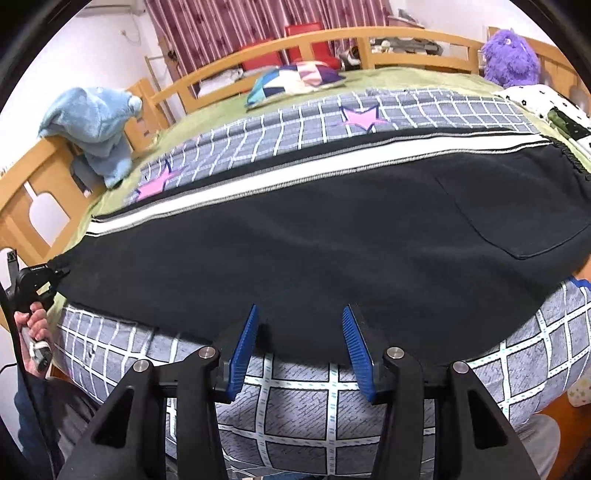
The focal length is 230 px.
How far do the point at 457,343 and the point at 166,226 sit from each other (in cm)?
33.3

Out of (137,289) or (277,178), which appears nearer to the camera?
(137,289)

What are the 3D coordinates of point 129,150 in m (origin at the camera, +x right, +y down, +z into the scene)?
(-0.703, -0.421, 0.676)

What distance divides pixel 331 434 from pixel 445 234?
17.4cm

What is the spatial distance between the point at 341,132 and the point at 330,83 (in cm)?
46.1

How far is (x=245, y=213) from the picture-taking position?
24.3 centimetres

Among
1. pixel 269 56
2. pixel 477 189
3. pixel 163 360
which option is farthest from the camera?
pixel 269 56

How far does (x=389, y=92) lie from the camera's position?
0.480m

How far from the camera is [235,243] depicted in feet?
0.712

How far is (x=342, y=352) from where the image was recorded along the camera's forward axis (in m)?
0.130

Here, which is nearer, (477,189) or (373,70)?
(477,189)

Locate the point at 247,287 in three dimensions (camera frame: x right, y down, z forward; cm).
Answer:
(-4.2, 2.9, 17.9)

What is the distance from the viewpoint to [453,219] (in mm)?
172

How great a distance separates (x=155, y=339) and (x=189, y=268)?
3.14 inches

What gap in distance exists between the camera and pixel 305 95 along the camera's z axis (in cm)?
63.3

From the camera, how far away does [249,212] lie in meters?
0.241

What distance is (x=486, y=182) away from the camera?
0.177m
